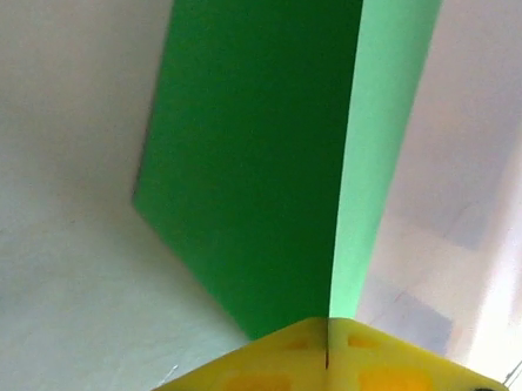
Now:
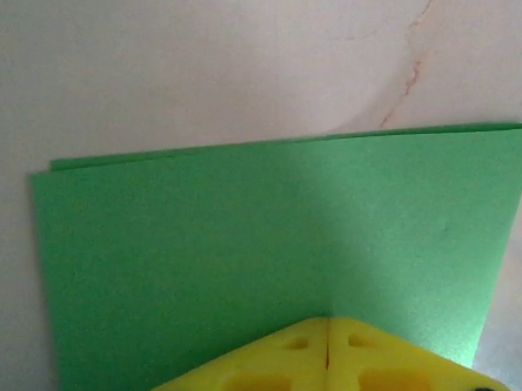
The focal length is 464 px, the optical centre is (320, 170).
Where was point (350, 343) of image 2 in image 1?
on the gripper
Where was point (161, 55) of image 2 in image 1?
out of view
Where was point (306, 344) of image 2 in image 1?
on the gripper
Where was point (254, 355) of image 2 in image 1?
on the gripper
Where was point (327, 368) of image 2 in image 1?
on the gripper
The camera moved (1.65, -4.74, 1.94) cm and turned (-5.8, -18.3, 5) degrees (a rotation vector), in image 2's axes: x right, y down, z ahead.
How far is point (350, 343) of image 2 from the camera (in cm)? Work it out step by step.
Same point in image 1: it moves with the camera, so can't triangulate
Estimated depth ~ 8.1 cm
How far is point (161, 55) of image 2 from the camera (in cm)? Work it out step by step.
Same point in image 1: out of view, so can't triangulate
Estimated depth ~ 5.8 cm
